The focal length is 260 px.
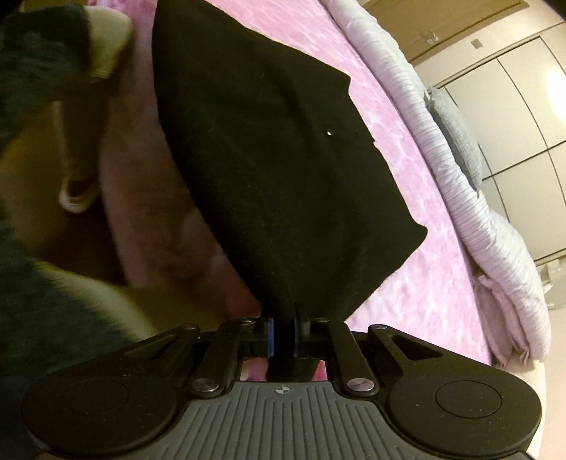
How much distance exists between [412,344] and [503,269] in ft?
3.085

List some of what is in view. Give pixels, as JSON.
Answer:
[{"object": "closet door handle", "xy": [432, 36]}]

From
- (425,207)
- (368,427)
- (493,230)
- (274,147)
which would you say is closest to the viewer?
(368,427)

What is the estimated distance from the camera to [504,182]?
153.8cm

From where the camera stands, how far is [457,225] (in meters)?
0.784

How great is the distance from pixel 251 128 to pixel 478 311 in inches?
38.67

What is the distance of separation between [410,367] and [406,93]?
101.3cm

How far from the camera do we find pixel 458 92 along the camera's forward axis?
1528 millimetres

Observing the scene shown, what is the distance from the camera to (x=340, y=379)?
6.1cm

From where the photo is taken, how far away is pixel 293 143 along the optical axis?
25.3cm

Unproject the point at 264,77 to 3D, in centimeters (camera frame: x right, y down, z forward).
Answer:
(-2.1, -19.1, 25.3)

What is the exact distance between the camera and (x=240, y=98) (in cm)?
22.0

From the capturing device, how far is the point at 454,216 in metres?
0.783

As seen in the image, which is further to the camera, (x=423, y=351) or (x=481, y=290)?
(x=481, y=290)

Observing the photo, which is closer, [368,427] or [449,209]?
[368,427]

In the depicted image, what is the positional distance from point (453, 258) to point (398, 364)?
76.4 centimetres

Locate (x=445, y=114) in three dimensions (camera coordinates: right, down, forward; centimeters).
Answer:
(61.1, -49.8, 76.4)

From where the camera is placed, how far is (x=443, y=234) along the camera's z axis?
0.660 m
